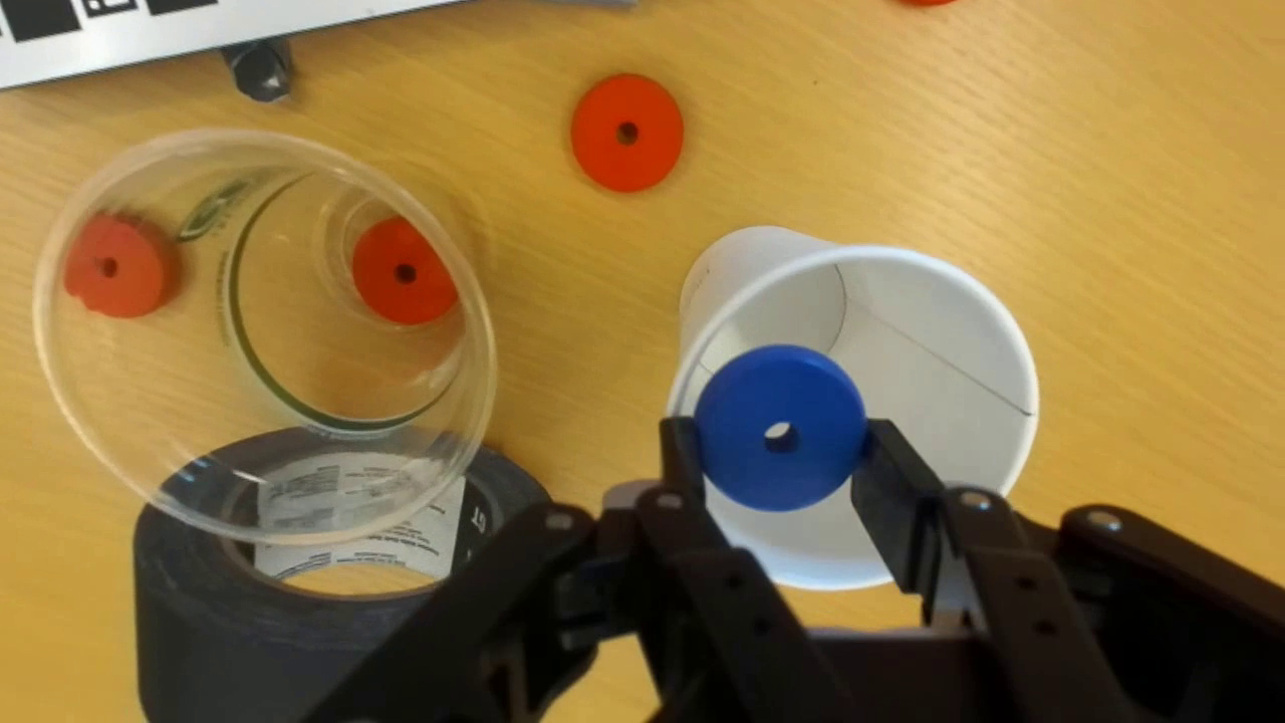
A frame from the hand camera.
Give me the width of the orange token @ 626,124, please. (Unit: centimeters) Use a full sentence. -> To fit around the orange token @ 626,124, the fingers should spread 3.6 cm.
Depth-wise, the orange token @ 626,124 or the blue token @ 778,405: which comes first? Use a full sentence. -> Comparing the orange token @ 626,124 and the blue token @ 778,405, the smaller distance from the camera belongs to the blue token.
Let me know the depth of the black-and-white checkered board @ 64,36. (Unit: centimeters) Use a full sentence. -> The black-and-white checkered board @ 64,36 lies at roughly 21.2 cm from the camera.
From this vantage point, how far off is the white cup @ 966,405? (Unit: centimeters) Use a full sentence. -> The distance between the camera and the white cup @ 966,405 comes out to 18.9 cm.
